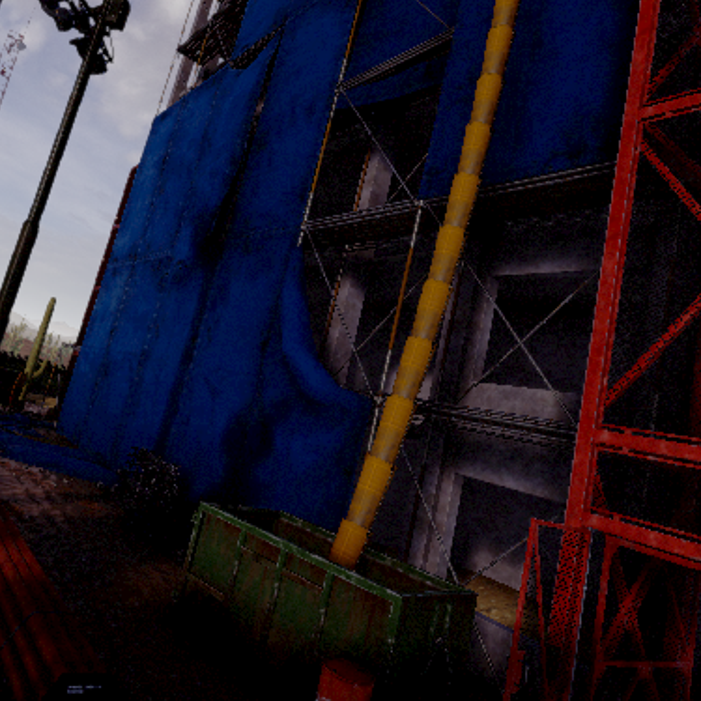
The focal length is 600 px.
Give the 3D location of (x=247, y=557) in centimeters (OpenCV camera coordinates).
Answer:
(-148, 286, 855)

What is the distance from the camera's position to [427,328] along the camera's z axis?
32.2 feet

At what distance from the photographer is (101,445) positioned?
21255 mm

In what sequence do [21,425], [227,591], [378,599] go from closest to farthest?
[378,599] < [227,591] < [21,425]

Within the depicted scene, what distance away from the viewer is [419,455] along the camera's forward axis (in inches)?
503

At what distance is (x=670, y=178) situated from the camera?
7.40 m

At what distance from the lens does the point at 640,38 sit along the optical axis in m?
8.03

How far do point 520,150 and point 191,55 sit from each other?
2468cm

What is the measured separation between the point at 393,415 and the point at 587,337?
7869 mm

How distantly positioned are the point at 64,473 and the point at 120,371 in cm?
567

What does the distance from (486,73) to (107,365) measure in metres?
18.4

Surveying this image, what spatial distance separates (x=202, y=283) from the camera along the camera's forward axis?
1853cm

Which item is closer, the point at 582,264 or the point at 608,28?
the point at 608,28

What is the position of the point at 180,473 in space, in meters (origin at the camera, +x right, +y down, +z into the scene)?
(-4.73, 3.35, 16.32)

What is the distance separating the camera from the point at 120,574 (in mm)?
10160

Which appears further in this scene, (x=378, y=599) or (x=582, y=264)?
(x=582, y=264)

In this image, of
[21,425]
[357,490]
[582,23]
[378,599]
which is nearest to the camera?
[378,599]

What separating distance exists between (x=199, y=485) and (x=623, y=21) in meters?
13.2

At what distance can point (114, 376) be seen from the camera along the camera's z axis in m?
22.2

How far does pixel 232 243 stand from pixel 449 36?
831 centimetres

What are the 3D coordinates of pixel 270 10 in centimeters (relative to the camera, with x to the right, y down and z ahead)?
(-293, -1246, 2052)

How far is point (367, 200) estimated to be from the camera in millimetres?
16224

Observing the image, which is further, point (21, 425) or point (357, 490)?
point (21, 425)
